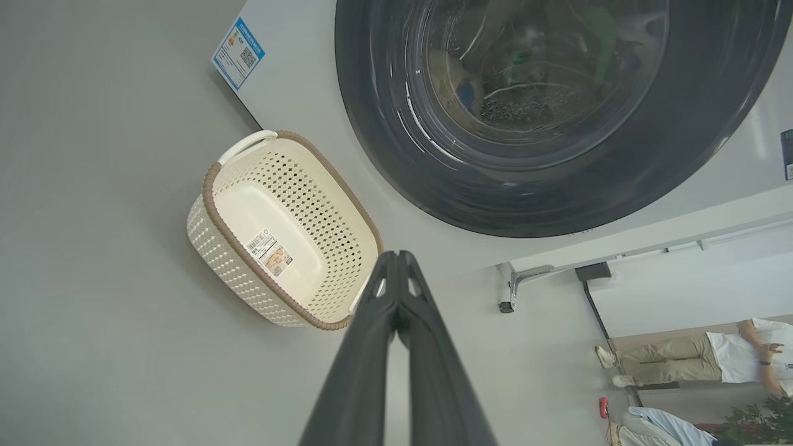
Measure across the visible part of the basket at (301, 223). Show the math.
Real size ≈ 24.9 cm
Edge pixels: (232, 289), (345, 183)
Size in pixels = √((345 − 232)² + (289 − 183)²) = 155 px
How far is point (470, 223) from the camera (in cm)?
47.8
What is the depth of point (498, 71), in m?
0.439
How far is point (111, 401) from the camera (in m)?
0.326
